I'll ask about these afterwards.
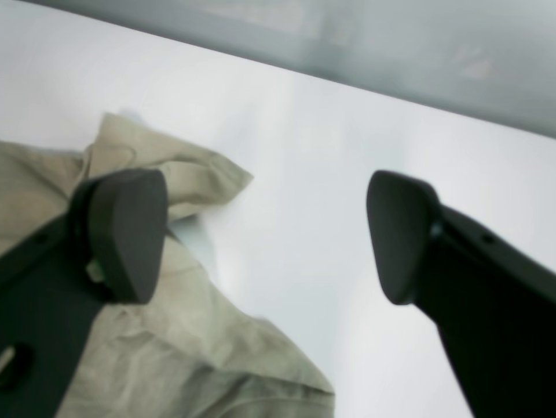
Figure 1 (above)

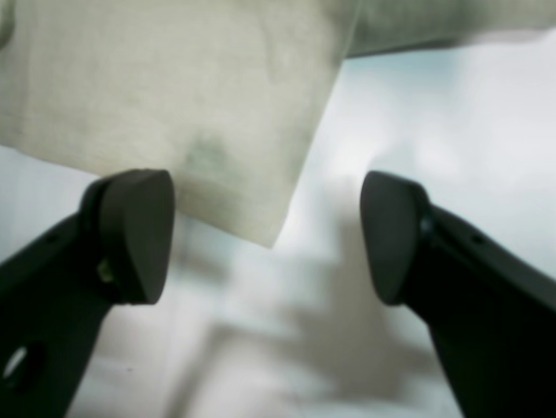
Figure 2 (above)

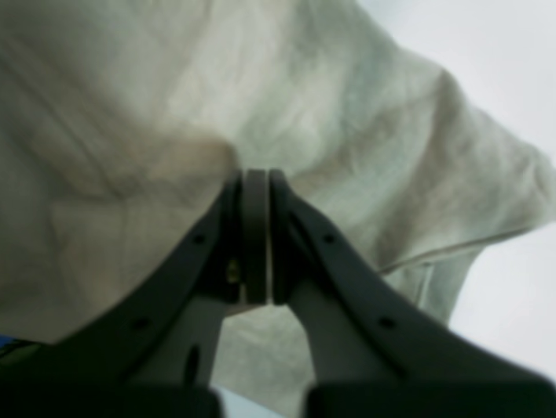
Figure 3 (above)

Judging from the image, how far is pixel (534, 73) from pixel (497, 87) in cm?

1.7 cm.

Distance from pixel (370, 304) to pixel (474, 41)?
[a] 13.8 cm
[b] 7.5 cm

a

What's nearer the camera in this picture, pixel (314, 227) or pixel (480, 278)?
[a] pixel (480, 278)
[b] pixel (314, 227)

b

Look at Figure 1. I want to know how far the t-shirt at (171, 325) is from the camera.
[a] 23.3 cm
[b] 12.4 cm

a

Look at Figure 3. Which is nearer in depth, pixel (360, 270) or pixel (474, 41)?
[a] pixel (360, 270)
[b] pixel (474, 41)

a

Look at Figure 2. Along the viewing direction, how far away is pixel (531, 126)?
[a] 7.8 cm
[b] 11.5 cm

b

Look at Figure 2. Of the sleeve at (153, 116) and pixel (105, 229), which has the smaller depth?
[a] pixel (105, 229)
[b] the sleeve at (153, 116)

a

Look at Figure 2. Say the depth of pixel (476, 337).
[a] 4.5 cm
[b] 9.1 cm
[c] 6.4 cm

c

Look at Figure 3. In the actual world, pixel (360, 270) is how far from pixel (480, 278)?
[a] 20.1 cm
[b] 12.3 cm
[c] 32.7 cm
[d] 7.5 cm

b

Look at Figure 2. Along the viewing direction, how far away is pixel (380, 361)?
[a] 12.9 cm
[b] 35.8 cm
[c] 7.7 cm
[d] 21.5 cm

a

